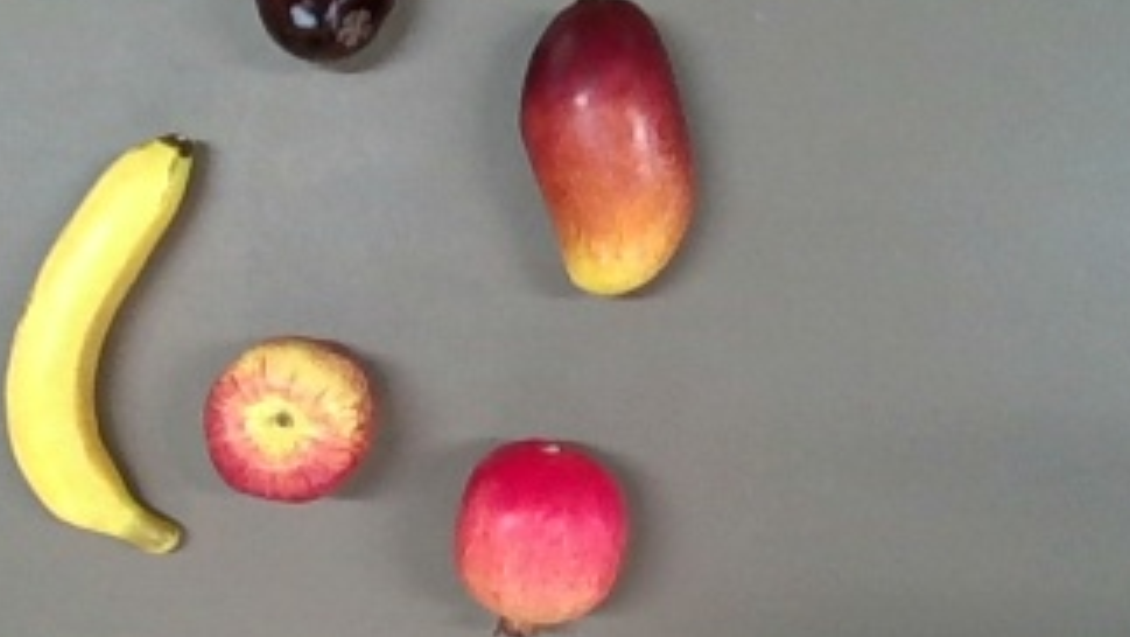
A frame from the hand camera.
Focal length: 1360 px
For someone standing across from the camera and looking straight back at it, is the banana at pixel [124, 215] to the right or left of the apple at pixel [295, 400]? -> right
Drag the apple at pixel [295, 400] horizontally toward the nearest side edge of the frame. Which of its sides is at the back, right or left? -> right
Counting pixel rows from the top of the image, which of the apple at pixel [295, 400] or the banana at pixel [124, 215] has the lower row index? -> the banana
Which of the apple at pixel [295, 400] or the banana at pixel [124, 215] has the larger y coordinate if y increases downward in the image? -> the apple
